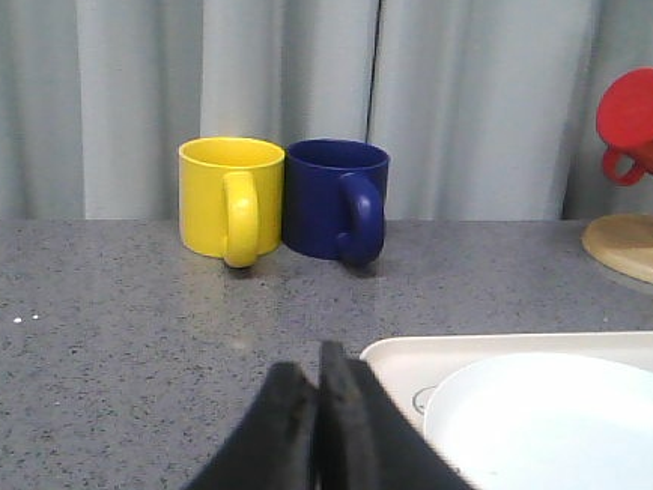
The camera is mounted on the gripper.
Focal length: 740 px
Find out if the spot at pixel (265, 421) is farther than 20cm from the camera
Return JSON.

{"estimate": false}

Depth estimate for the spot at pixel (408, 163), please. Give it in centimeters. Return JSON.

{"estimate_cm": 69.6}

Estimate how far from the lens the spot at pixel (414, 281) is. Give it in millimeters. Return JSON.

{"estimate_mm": 592}

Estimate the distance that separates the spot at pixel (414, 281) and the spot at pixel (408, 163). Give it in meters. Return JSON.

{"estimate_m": 0.149}

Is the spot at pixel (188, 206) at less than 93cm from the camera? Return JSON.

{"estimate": true}

